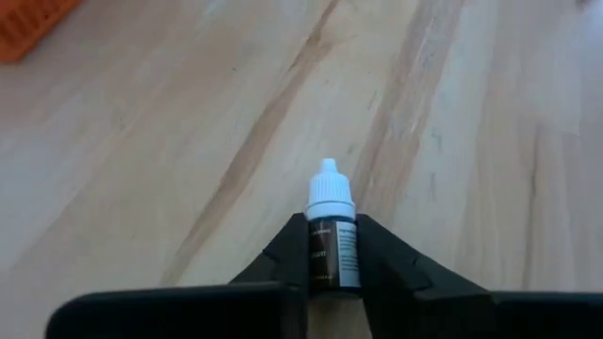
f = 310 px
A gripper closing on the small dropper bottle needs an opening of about 14 millimeters.
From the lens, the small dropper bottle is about 95 millimeters away.
